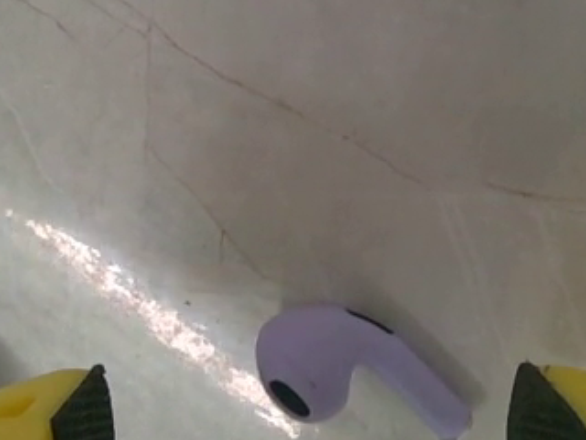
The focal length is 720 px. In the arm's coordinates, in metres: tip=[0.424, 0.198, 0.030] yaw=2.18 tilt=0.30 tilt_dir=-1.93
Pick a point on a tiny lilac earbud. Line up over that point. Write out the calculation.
Tiny lilac earbud: pixel (308, 349)
Going straight down, the gripper lands at: (323, 355)
Error right in the picture ~ -0.002 m
Error up in the picture ~ 0.000 m
Picture right, in the arm's axes = (cos(yaw), sin(yaw)) = (cos(2.18), sin(2.18)) = (-0.572, 0.820)
Picture up, in the arm's axes = (-sin(yaw), cos(yaw)) = (-0.820, -0.572)
Move = error right * picture right + error up * picture up = -0.002 * (-0.572, 0.820) + 0.000 * (-0.820, -0.572) = (0.001, -0.002) m
Target = tip + move = (0.424, 0.198) + (0.001, -0.002) = (0.425, 0.196) m
Length of the move = sqrt(0.001**2 + (-0.002)**2) = 0.002 m
Lined up before the move (within 0.02 m)? 0.002 < 0.02, so yes
